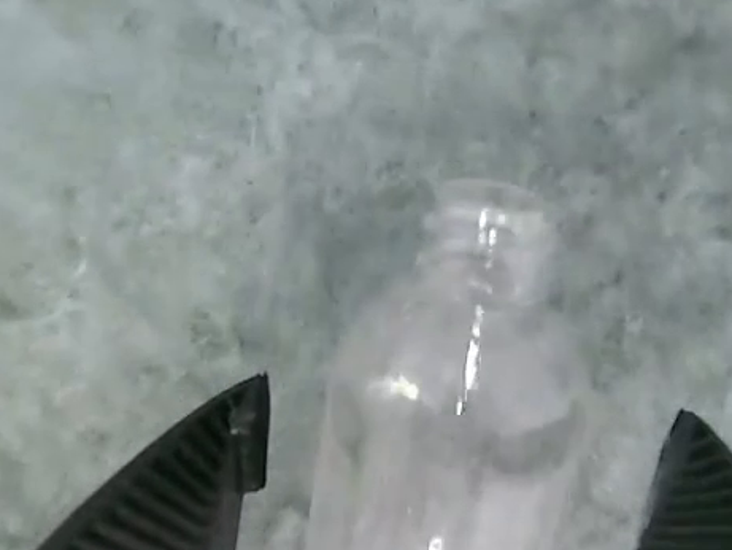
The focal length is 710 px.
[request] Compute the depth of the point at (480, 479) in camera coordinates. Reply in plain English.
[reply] About 0.139 meters from the camera.
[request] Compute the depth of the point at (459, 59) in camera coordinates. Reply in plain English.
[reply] About 0.125 meters from the camera.
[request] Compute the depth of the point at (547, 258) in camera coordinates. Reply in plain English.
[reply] About 0.138 meters from the camera.
